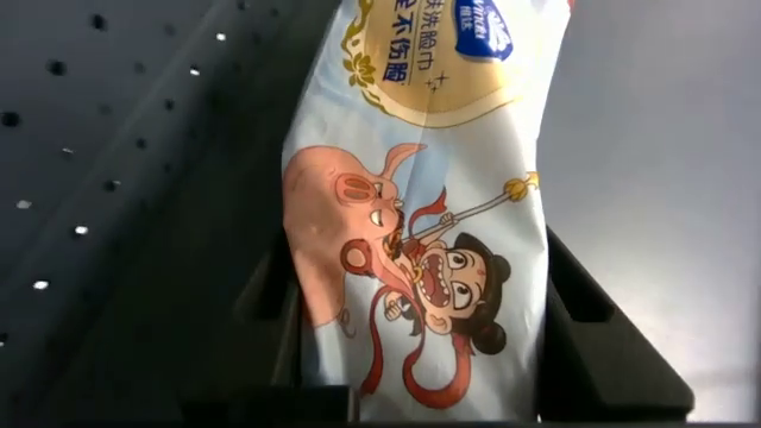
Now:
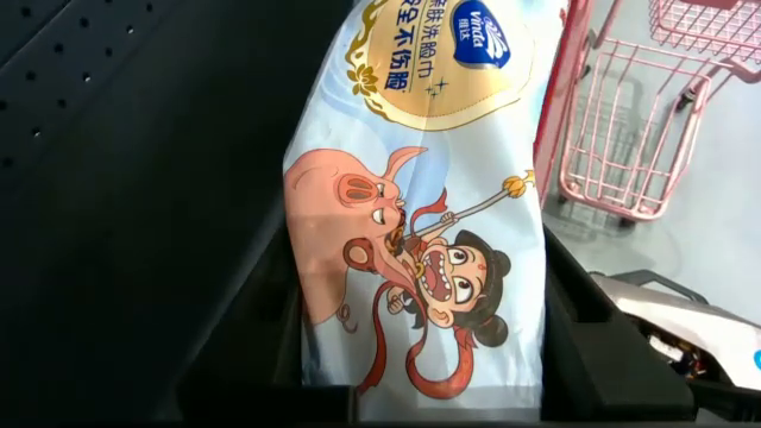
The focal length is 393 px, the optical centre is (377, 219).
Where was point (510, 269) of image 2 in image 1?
moved
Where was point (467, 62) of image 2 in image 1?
moved
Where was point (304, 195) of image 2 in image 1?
moved
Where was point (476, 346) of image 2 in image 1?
moved
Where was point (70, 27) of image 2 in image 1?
[168, 60]
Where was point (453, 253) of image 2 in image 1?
moved
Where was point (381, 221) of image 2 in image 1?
moved
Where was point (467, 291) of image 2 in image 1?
moved
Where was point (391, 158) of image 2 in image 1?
moved
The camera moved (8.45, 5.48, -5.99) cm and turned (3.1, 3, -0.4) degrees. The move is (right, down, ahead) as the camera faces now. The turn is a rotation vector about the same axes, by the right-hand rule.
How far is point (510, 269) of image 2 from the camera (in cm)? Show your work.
In image 1: it moved, so can't triangulate
Depth by eye ≈ 9.3 cm
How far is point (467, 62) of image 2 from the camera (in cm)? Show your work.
In image 1: it moved, so can't triangulate
Depth by eye ≈ 11.3 cm
